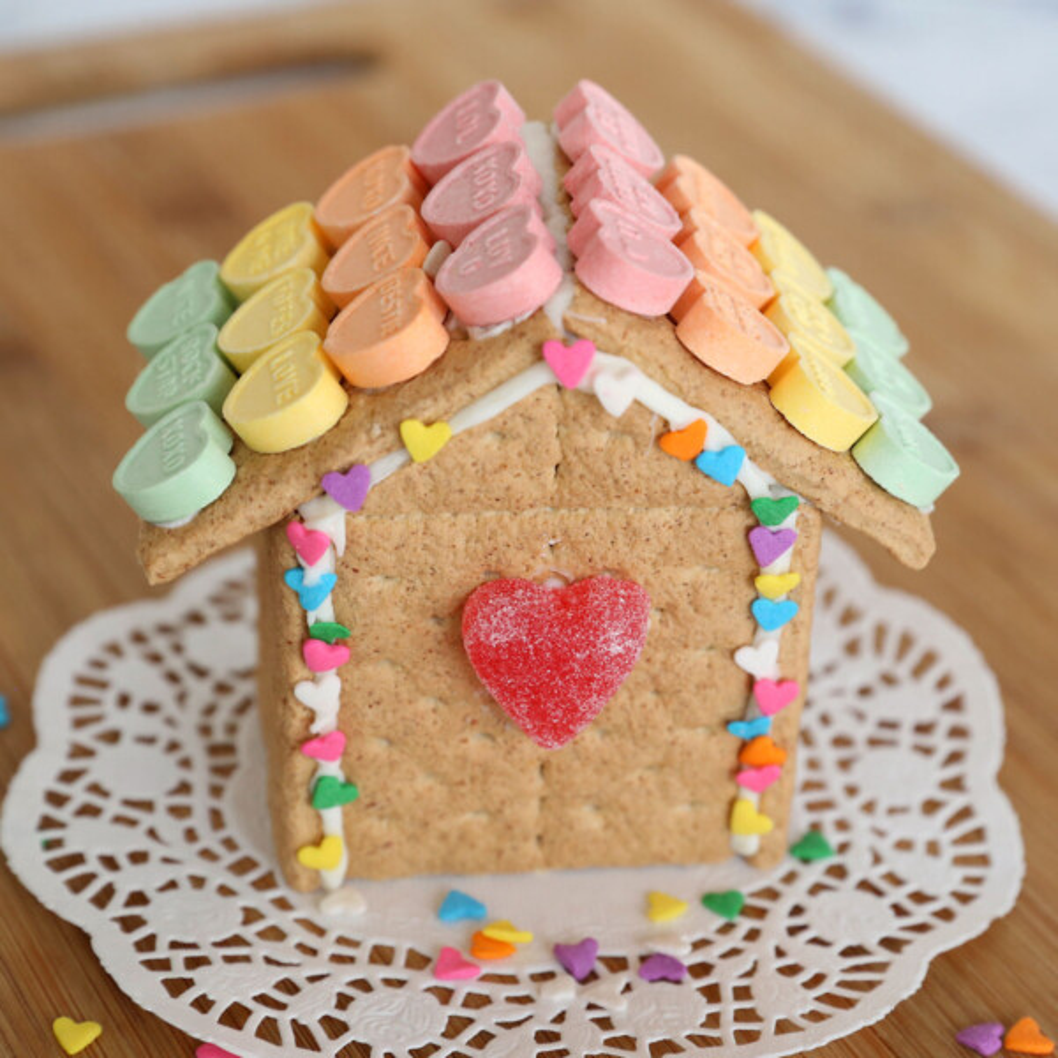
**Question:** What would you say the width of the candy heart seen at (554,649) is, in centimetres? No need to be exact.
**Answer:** 2 cm

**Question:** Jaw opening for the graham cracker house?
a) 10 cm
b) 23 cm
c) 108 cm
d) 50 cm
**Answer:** a)

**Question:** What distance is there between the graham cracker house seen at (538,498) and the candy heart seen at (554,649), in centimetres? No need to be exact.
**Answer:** 2 cm

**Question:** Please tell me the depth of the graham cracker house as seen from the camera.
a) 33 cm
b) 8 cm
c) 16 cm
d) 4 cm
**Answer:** a)

